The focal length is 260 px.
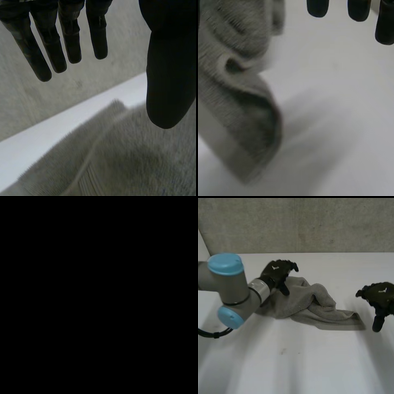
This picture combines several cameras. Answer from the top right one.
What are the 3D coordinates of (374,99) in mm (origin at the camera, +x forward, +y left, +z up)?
(423, -127, -2)

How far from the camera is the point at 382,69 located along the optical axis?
497 mm

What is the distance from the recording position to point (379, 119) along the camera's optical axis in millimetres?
398

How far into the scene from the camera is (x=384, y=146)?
14.42 inches

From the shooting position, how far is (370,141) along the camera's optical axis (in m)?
0.360

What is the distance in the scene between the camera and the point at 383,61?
519 mm

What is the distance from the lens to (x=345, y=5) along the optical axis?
24.39 inches

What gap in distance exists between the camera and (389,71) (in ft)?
1.673

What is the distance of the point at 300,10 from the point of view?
49.1 cm

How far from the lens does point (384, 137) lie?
0.379m
